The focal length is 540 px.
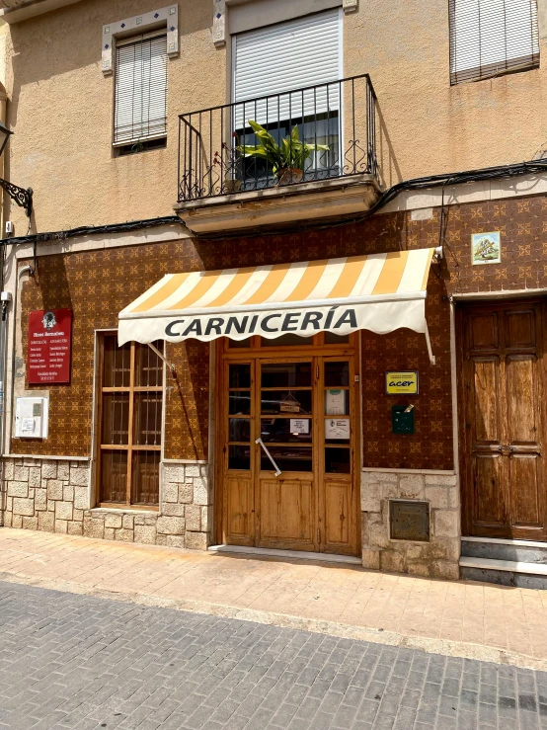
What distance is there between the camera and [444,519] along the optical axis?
575cm

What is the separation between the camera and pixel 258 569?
240 inches

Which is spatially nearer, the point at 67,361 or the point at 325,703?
the point at 325,703

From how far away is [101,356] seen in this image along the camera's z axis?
7.68m

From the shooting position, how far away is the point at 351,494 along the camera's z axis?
21.1 ft

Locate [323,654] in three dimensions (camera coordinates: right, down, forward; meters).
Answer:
(0.38, 2.21, 4.13)

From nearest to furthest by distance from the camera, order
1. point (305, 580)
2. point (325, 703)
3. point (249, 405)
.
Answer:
point (325, 703), point (305, 580), point (249, 405)

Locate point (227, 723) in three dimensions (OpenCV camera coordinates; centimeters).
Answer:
(-28, 215, 324)

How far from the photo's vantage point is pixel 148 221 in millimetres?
7398

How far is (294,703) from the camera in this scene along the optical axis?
11.3ft

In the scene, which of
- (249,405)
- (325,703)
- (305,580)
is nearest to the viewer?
(325,703)

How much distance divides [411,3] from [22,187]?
6103 mm

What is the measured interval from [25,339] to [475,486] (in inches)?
259

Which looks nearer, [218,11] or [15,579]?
[15,579]

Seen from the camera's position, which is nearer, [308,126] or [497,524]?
[497,524]

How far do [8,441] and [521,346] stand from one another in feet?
23.5

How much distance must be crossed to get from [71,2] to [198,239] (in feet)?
14.8

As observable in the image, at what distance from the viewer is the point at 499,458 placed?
5945 mm

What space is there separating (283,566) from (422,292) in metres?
3.45

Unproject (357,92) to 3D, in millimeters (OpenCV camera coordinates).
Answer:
(1030, -3326, 6582)

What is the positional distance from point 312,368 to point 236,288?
54.7 inches

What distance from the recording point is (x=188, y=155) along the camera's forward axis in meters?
7.41

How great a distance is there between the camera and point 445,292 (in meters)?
5.95
